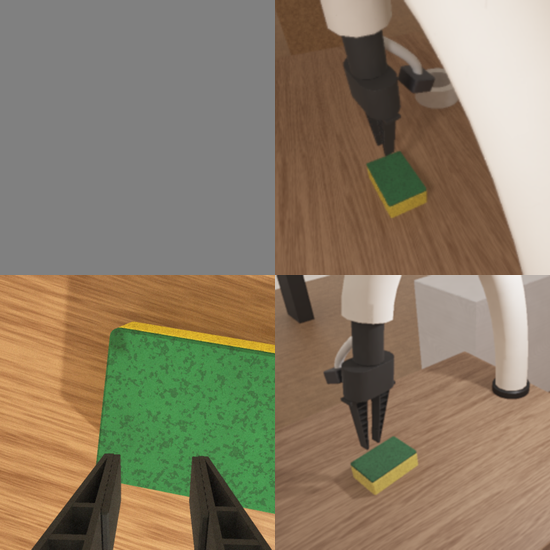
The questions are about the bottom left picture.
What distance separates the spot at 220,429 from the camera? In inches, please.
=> Around 6.3 inches.
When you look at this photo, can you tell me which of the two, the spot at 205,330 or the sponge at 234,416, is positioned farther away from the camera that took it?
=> The spot at 205,330 is deeper.
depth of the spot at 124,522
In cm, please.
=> 22.8 centimetres or so.
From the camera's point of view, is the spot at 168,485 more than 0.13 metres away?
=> yes
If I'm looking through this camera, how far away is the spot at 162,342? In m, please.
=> Roughly 0.153 metres.
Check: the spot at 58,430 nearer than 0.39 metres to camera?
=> yes
